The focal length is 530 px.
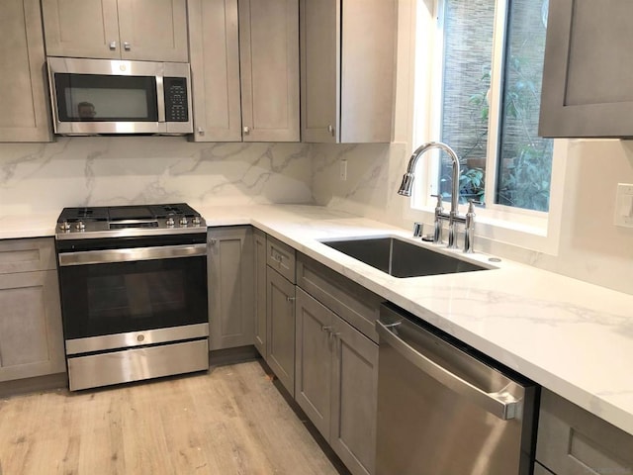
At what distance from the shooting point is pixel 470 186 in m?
2.36

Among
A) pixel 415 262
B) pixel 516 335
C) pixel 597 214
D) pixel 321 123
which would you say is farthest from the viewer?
pixel 321 123

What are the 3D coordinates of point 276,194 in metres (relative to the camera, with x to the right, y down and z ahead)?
(-0.27, -0.29, 3.61)

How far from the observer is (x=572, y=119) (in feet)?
3.91

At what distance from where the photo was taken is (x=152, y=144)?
327 cm

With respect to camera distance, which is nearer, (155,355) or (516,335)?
(516,335)

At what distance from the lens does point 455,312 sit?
136 centimetres

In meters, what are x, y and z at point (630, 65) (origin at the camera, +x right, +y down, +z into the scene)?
(0.63, -0.35, 1.07)

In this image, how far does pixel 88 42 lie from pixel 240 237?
1.28m

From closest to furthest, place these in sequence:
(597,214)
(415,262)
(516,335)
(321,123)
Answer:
(516,335) < (597,214) < (415,262) < (321,123)

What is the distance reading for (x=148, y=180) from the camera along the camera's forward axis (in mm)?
3301

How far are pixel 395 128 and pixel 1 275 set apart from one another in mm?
2064

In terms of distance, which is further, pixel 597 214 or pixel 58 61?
pixel 58 61

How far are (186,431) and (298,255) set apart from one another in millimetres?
971

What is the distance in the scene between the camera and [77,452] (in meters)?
2.29

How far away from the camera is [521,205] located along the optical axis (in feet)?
6.81

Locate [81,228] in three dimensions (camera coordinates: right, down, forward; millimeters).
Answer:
(-1158, -46, 2607)

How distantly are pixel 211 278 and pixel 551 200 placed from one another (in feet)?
6.11

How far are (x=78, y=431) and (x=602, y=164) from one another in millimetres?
2412

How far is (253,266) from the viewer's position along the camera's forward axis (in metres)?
3.04

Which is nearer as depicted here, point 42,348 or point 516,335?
point 516,335

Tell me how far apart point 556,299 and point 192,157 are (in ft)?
8.16

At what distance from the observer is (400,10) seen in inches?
102
